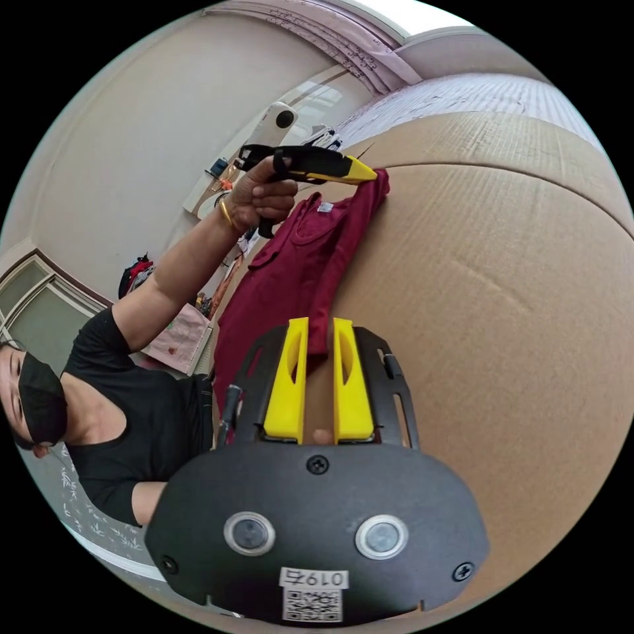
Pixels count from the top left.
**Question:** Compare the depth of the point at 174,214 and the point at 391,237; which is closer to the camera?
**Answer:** The point at 391,237

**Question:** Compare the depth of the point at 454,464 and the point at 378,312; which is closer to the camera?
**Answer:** The point at 454,464

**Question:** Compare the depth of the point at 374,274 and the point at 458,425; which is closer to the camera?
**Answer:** The point at 458,425

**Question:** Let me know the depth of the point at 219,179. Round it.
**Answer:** 351 cm

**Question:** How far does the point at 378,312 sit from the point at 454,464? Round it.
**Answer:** 45 cm

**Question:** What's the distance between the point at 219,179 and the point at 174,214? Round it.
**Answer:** 163 cm

